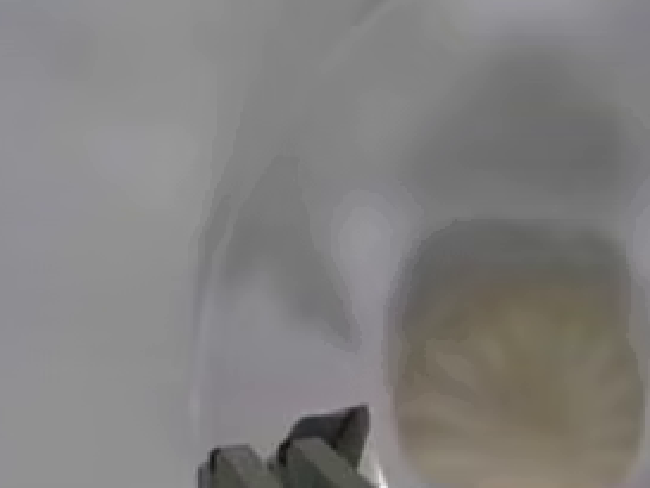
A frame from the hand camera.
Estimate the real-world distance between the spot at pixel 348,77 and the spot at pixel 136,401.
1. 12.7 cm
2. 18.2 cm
1
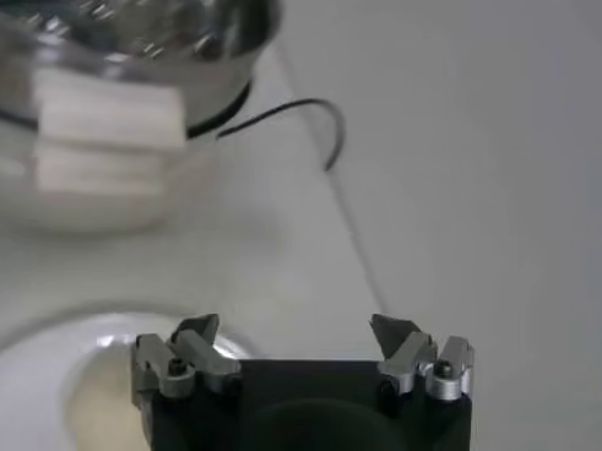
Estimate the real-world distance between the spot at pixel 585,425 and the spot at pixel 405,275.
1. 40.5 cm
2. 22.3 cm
2
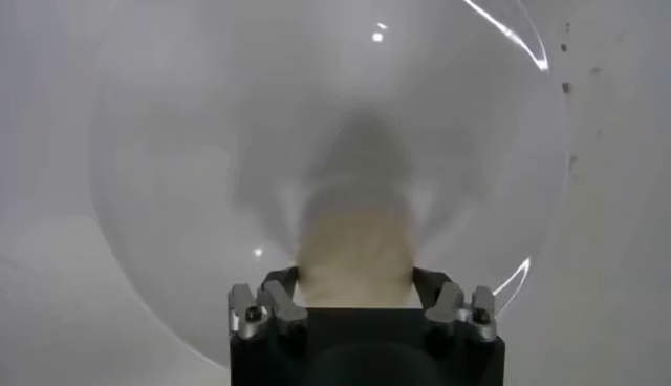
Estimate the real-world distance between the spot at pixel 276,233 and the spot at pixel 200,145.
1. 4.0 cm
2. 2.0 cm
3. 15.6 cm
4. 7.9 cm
4
